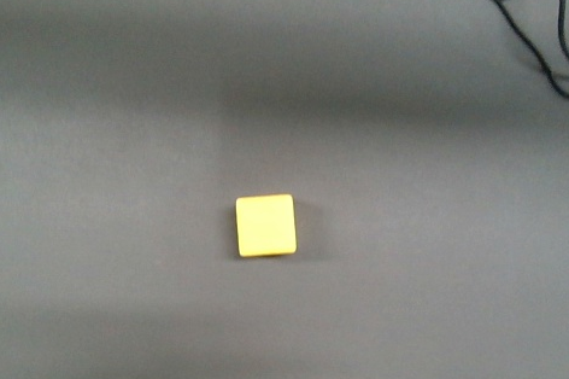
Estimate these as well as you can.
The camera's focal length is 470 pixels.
How wide must the gripper open to fit around the small bright yellow cube in cm? Tell me briefly.
Answer: 4.9 centimetres, roughly.
Say the depth of the small bright yellow cube. Report lengths in cm. Tell me briefly.
Answer: Somewhere near 40.4 centimetres.
